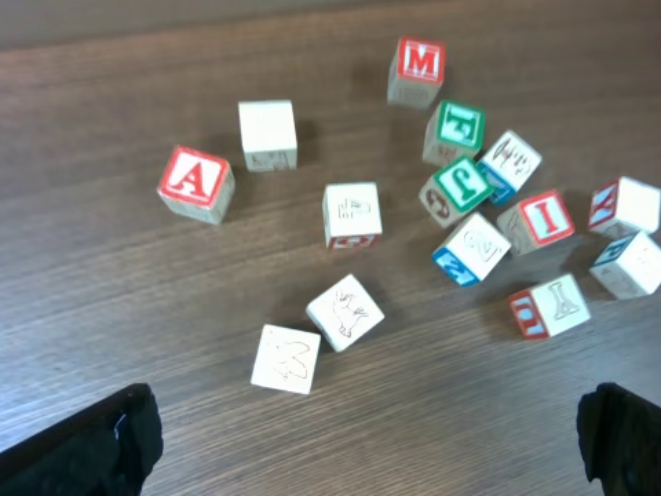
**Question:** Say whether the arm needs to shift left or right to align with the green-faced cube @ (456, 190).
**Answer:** right

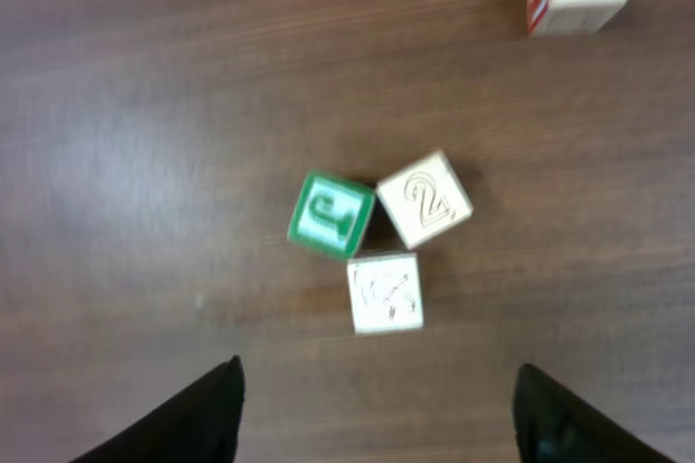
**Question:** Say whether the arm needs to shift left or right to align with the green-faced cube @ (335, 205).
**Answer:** left

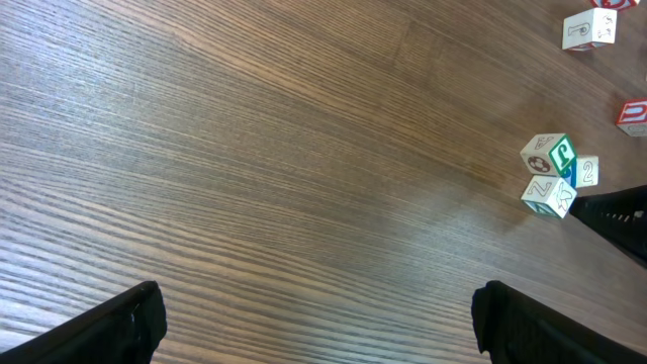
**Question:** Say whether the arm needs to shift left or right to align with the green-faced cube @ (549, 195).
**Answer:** right

